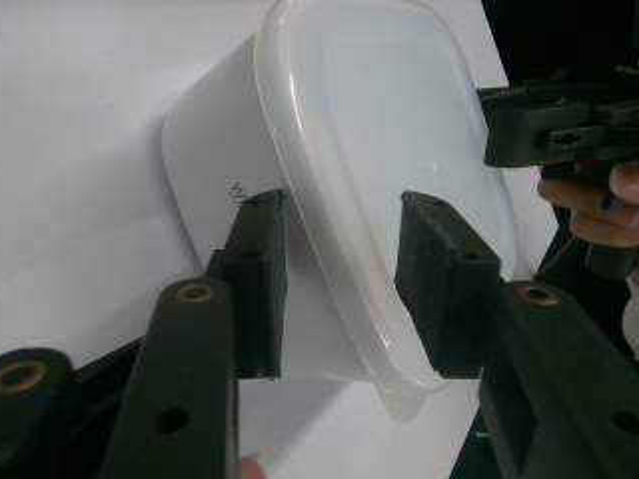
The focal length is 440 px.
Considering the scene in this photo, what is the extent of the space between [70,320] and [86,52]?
0.080m

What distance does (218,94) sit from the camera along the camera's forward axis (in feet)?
0.371

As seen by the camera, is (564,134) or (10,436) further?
(564,134)

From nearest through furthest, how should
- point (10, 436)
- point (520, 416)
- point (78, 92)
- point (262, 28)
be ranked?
point (10, 436), point (520, 416), point (262, 28), point (78, 92)

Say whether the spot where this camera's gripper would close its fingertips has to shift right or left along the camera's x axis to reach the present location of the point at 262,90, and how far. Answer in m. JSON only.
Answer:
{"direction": "left", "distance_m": 0.021}

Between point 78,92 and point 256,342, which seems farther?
point 78,92

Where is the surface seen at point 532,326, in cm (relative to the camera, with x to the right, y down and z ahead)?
(3.2, 1.3, 6.5)

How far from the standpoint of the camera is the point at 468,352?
8.1cm

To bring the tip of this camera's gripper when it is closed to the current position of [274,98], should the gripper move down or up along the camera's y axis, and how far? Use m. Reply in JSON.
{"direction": "up", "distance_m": 0.034}

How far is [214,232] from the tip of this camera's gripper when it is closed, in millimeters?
44

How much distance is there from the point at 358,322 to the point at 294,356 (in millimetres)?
31

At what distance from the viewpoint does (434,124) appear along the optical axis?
0.149 m

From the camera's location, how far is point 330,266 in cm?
10.3

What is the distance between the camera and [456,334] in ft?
0.261

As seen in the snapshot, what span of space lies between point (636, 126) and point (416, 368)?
143 mm

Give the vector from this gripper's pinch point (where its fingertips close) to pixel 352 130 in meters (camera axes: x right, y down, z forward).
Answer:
(0.000, -0.030, 0.001)

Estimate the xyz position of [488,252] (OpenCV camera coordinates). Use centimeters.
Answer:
(3.0, 0.2, 7.7)

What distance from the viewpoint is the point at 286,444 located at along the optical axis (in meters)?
0.157

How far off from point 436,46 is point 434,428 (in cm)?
18.9

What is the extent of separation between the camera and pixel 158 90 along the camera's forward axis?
0.146 m

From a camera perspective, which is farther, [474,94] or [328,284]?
[474,94]

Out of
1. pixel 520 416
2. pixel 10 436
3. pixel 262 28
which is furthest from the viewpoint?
pixel 262 28

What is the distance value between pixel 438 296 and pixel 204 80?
0.287ft

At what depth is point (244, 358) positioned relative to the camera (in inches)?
3.13

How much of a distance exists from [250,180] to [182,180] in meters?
0.034

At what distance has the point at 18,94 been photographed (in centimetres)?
11.3

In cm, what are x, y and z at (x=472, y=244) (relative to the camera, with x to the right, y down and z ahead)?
(2.8, 0.1, 7.9)
